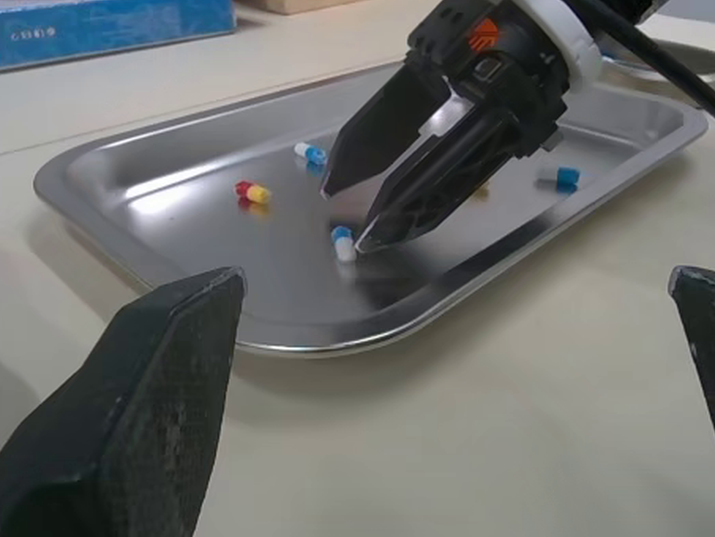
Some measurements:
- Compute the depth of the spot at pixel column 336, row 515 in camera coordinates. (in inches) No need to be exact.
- 6 in
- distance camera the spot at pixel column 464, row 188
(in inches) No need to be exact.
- 9 in
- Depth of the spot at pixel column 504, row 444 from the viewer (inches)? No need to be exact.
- 7 in
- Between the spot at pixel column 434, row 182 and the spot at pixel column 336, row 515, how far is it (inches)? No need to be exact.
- 5 in
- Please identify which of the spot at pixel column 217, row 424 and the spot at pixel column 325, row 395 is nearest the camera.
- The spot at pixel column 217, row 424
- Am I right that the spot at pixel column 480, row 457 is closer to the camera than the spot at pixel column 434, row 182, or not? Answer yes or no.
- Yes
